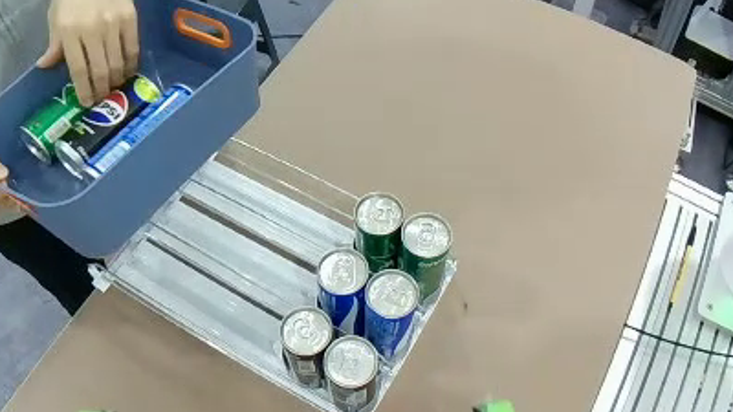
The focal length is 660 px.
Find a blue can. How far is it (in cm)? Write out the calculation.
Pixel: (391, 295)
Edge pixels: (365, 316), (413, 316)
Apparent span = 413 - 365 = 48 px
True span ≈ 4.6 cm
Distance from the camera = focal length × true span / apparent span = 660 × 4.6 / 48 = 63.2 cm
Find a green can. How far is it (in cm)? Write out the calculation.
Pixel: (427, 237)
Edge pixels: (402, 256), (448, 256)
Apparent span = 448 - 402 = 46 px
True span ≈ 4.6 cm
Distance from the camera = focal length × true span / apparent span = 660 × 4.6 / 46 = 66.0 cm
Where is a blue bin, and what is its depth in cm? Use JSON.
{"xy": [195, 44], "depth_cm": 71.7}
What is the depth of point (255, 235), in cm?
82.6
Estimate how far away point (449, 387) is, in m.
0.711
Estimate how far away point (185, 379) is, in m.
0.738
